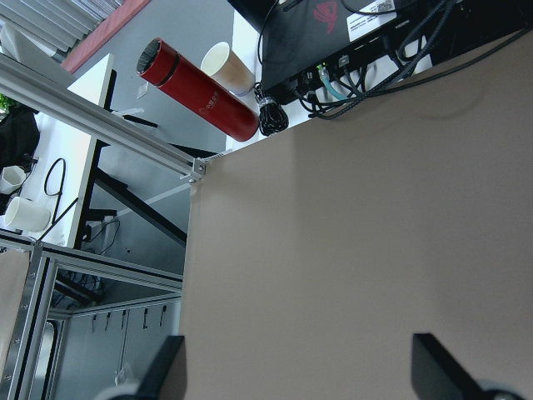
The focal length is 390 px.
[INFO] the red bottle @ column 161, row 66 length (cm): 22.7
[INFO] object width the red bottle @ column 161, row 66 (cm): 6.2
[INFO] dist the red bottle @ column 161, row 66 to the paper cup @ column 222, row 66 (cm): 14.4
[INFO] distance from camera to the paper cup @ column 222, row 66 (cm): 69.3
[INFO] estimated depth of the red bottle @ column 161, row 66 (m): 0.579
